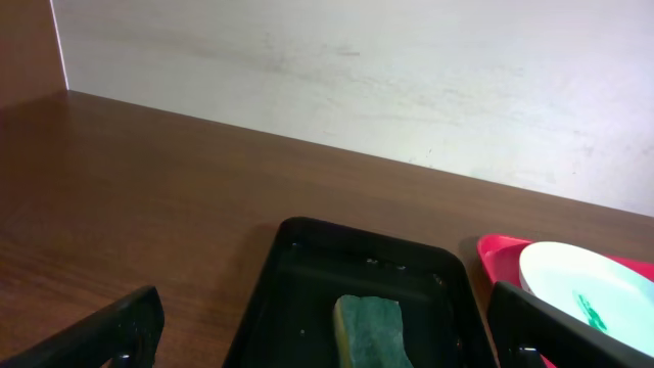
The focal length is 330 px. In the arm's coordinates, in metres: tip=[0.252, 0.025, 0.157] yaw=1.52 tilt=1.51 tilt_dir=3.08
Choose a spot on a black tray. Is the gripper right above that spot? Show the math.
Black tray: pixel (330, 261)
Going straight down, the gripper lands: below the image
Gap right in the image ≈ 0.036 m
Gap up in the image ≈ 0.202 m
Image right, in the arm's axes = (cos(yaw), sin(yaw)) = (cos(1.52), sin(1.52)) = (0.051, 0.999)
Image up, in the arm's axes = (-sin(yaw), cos(yaw)) = (-0.999, 0.051)
Move = gap right × image right + gap up × image up = 0.036 × (0.051, 0.999) + 0.202 × (-0.999, 0.051) = (-0.200, 0.046) m
Target = tip + move = (0.252, 0.025) + (-0.200, 0.046) = (0.052, 0.071) m
Length of the move = √((-0.200)² + 0.046²) = 0.205 m
Lined up (within 0.02 m)? 0.205 ≥ 0.02, so no
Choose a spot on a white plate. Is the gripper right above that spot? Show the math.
White plate: pixel (570, 276)
Going straight down, the gripper lands: below the image
Gap right in the image ≈ 0.337 m
Gap up in the image ≈ 0.230 m
Image right, in the arm's axes = (cos(yaw), sin(yaw)) = (cos(1.52), sin(1.52)) = (0.051, 0.999)
Image up, in the arm's axes = (-sin(yaw), cos(yaw)) = (-0.999, 0.051)
Move = gap right × image right + gap up × image up = 0.337 × (0.051, 0.999) + 0.230 × (-0.999, 0.051) = (-0.213, 0.348) m
Target = tip + move = (0.252, 0.025) + (-0.213, 0.348) = (0.039, 0.373) m
Length of the move = √((-0.213)² + 0.348²) = 0.408 m
Lined up (within 0.02 m)? 0.408 ≥ 0.02, so no
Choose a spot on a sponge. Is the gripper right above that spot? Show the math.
Sponge: pixel (366, 316)
Going straight down, the gripper lands: below the image
Gap right in the image ≈ 0.060 m
Gap up in the image ≈ 0.115 m
Image right, in the arm's axes = (cos(yaw), sin(yaw)) = (cos(1.52), sin(1.52)) = (0.051, 0.999)
Image up, in the arm's axes = (-sin(yaw), cos(yaw)) = (-0.999, 0.051)
Move = gap right × image right + gap up × image up = 0.060 × (0.051, 0.999) + 0.115 × (-0.999, 0.051) = (-0.112, 0.066) m
Target = tip + move = (0.252, 0.025) + (-0.112, 0.066) = (0.140, 0.091) m
Length of the move = √((-0.112)² + 0.066²) = 0.130 m
Lined up (within 0.02 m)? 0.130 ≥ 0.02, so no
